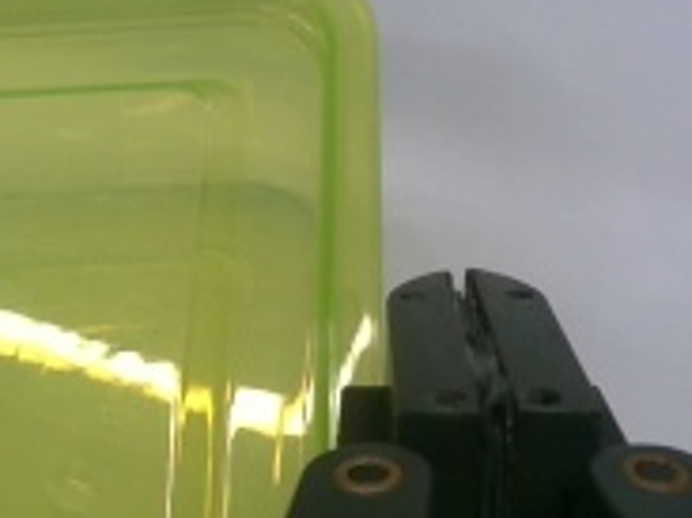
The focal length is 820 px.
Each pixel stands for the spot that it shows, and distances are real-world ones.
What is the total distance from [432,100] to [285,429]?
0.08 metres

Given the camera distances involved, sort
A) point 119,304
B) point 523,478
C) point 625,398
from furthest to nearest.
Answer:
point 119,304, point 625,398, point 523,478

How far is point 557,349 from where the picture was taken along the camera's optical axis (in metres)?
0.09

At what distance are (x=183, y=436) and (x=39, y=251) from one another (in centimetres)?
5.5

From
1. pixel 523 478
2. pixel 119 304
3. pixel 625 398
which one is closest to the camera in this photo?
pixel 523 478

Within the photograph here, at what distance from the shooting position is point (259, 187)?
178 millimetres

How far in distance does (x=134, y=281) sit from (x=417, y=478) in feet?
0.36

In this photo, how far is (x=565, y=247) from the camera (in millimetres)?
161

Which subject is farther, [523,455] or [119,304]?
[119,304]

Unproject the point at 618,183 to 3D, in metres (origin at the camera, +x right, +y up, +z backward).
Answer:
(0.056, 0.015, -0.167)

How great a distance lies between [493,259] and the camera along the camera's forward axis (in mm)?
162

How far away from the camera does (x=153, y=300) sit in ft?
0.55

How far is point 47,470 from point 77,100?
8.6 centimetres

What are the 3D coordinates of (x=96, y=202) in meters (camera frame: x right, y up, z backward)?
(-0.053, 0.012, -0.180)

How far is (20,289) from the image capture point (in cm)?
17.3

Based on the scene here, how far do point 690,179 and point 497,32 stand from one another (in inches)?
2.15

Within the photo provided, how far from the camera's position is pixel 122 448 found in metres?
0.15

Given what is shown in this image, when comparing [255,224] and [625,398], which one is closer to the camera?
[625,398]

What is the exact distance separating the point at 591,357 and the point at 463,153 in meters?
0.05

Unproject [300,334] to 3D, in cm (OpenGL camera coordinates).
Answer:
(-0.9, -1.5, -16.1)

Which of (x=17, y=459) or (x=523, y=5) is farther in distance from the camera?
(x=523, y=5)

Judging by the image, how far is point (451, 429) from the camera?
0.261 ft

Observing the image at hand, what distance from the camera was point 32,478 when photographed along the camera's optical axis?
0.489 ft
